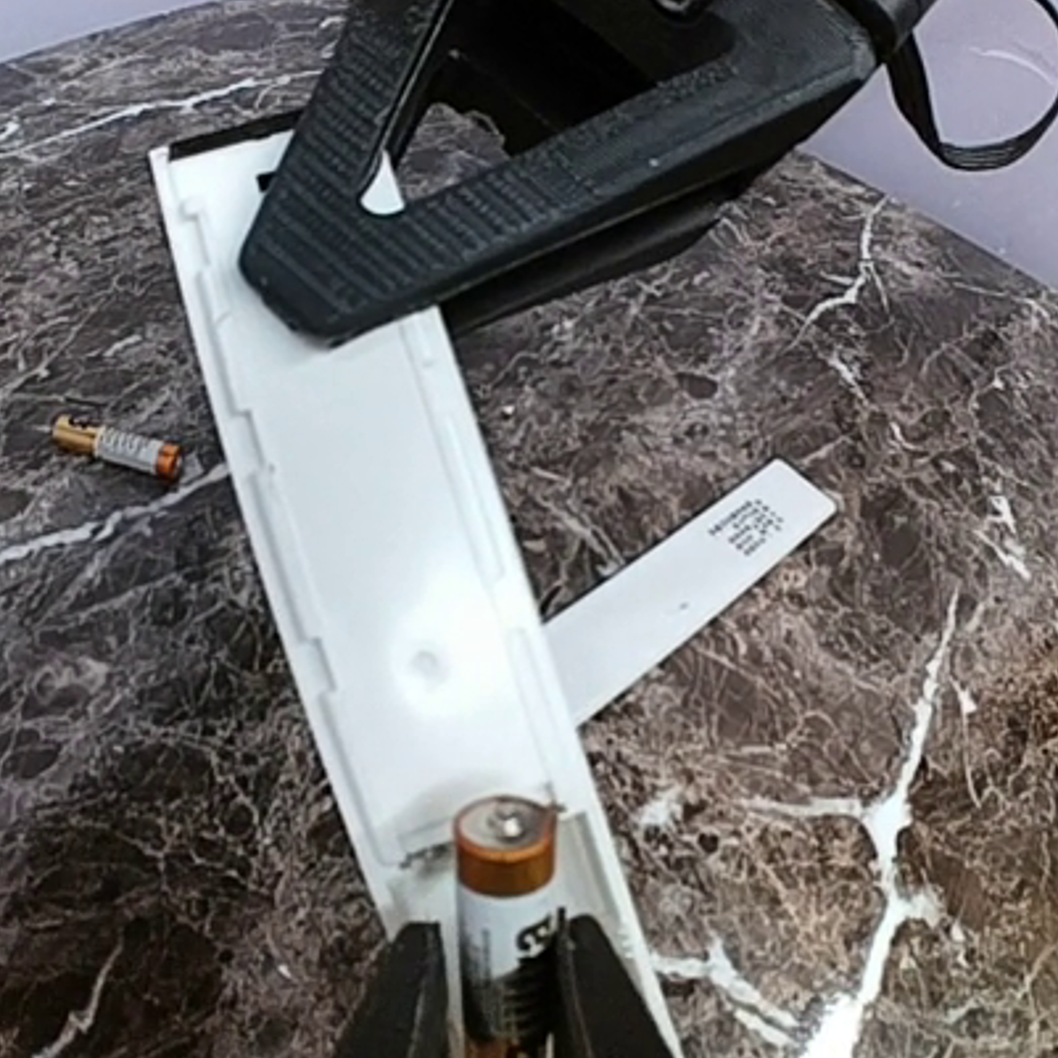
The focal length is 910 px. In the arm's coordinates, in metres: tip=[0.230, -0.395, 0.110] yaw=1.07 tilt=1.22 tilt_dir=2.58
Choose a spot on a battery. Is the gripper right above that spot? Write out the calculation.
Battery: at (510, 919)
Going straight down, the gripper lands at: (501, 955)
Error right in the picture ≈ -0.002 m
Error up in the picture ≈ 0.000 m
Picture right, in the arm's axes = (cos(yaw), sin(yaw)) = (cos(1.07), sin(1.07)) = (0.480, 0.877)
Picture up, in the arm's axes = (-sin(yaw), cos(yaw)) = (-0.877, 0.480)
Move = error right × picture right + error up × picture up = -0.002 × (0.480, 0.877) + 0.000 × (-0.877, 0.480) = (-0.001, -0.002) m
New position = tip + move = (0.230, -0.395) + (-0.001, -0.002) = (0.229, -0.397) m
Length of the move = √((-0.001)² + (-0.002)²) = 0.002 m
Lined up (within 0.02 m)? 0.002 < 0.02, so yes
